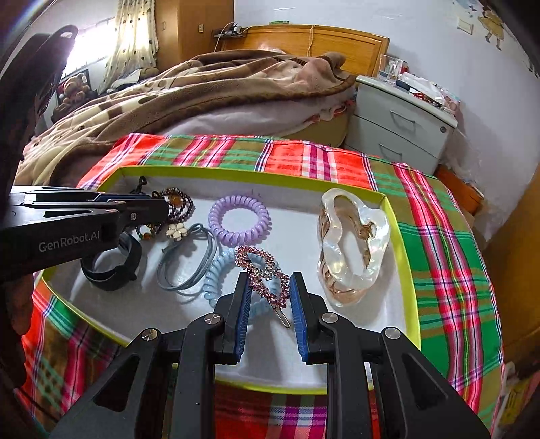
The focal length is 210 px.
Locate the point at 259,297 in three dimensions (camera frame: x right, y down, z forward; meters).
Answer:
(-0.006, 0.046, 0.130)

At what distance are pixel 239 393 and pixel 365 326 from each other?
9.3 centimetres

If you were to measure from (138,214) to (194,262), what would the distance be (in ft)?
0.179

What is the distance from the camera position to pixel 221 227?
0.166 meters

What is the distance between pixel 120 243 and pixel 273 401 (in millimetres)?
160

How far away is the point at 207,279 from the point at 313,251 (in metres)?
0.081

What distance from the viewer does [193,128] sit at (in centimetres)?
40.5

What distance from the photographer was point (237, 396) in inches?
3.58

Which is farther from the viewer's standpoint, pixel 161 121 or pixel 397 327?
pixel 161 121

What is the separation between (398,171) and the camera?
250 mm

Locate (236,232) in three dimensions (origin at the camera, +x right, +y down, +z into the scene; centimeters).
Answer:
(-2.6, 0.4, 16.8)

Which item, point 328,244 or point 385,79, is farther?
point 385,79

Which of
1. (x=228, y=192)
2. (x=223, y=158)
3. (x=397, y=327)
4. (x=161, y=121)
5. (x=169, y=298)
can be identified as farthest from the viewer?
(x=161, y=121)

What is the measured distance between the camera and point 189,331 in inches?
2.64

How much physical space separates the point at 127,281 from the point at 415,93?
2.997ft

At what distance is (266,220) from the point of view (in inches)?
6.64

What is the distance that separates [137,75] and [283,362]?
250.4cm

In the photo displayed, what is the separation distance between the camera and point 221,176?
0.585ft

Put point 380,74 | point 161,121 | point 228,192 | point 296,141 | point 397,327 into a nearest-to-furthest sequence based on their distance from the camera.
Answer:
point 397,327 < point 228,192 < point 296,141 < point 161,121 < point 380,74

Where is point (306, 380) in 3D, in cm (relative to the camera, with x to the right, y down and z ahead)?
(2.3, 9.2, 9.8)

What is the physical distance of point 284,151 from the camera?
25.1 cm

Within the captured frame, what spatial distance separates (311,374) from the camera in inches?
3.96

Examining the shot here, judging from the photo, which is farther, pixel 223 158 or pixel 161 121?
pixel 161 121
